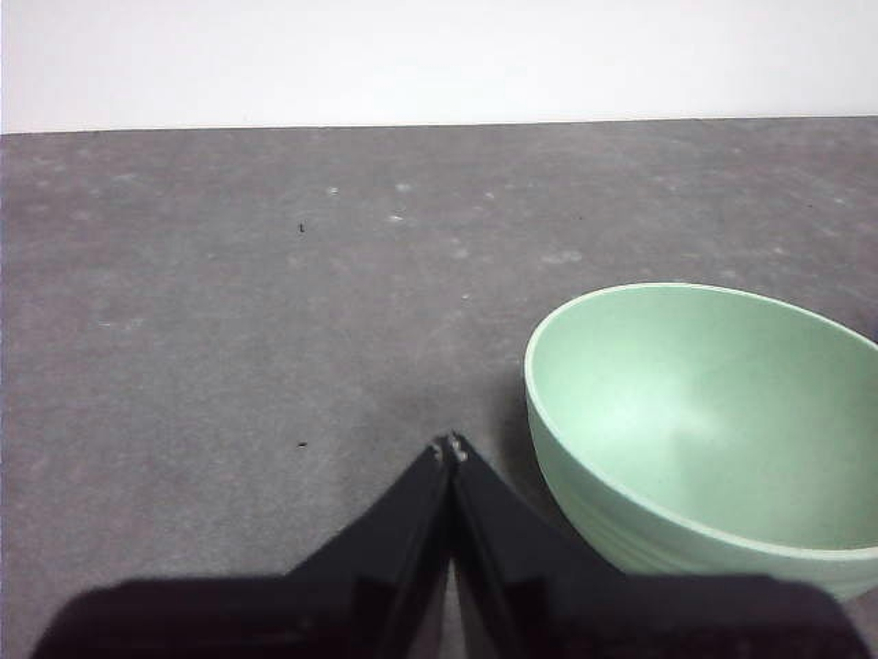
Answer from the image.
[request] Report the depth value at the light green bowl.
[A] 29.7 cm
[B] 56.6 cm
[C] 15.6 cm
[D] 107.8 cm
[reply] A
